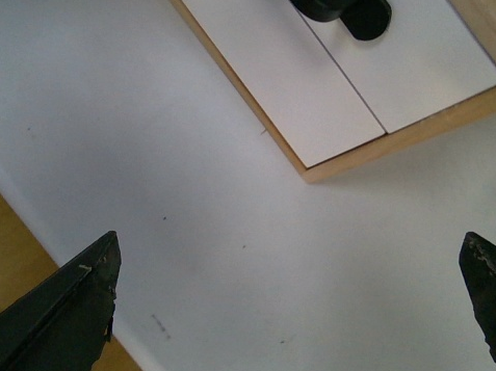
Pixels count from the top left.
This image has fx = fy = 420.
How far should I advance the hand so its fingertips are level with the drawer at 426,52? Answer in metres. 0.133 metres
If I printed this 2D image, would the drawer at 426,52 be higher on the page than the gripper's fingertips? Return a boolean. true
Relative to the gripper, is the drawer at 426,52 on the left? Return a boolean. false
